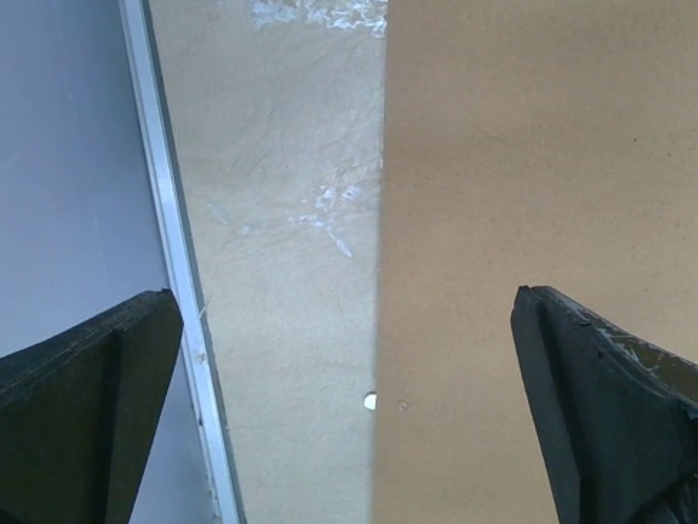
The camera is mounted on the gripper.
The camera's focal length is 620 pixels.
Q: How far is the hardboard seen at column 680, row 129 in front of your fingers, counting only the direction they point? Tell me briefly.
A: It's 11.7cm.
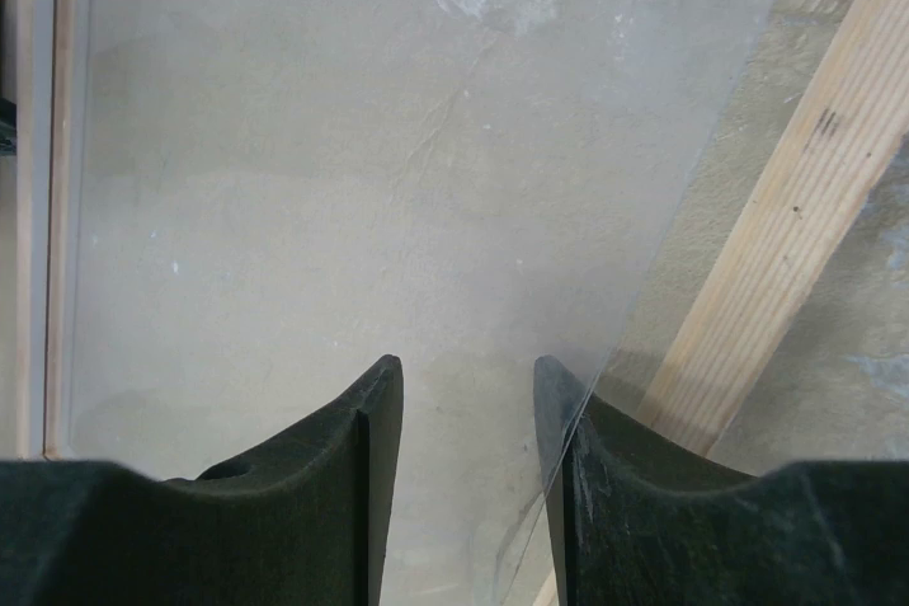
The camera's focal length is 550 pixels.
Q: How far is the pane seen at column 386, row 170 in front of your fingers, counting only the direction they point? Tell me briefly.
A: It's 7.0cm.
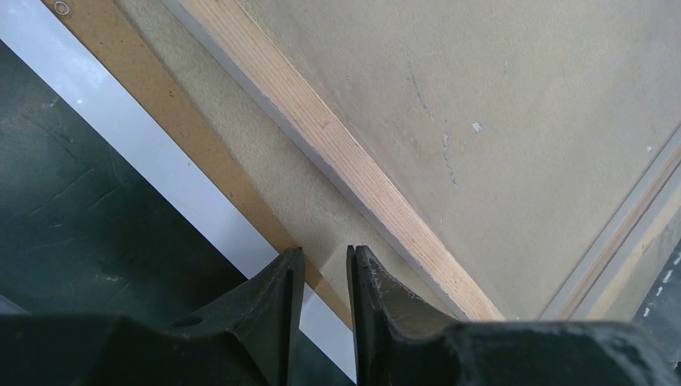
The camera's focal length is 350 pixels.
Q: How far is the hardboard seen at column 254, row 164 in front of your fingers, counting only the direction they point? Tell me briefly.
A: It's 2.3cm.
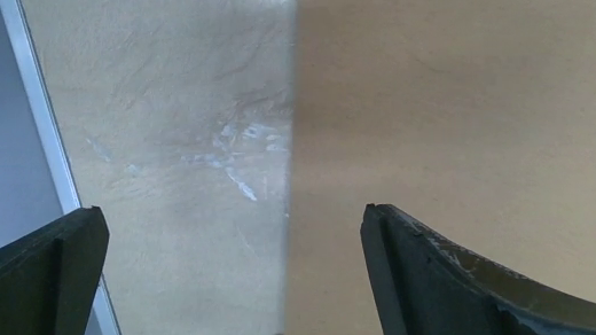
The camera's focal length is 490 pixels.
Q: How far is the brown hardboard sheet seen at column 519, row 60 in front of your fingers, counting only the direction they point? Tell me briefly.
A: It's 5.2cm.
